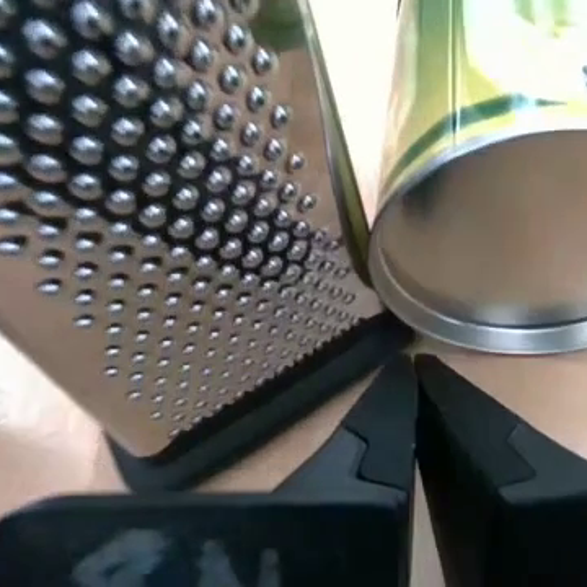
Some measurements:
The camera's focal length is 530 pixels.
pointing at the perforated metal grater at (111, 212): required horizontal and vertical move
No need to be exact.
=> Left: 0.05 m, then up: 0.04 m
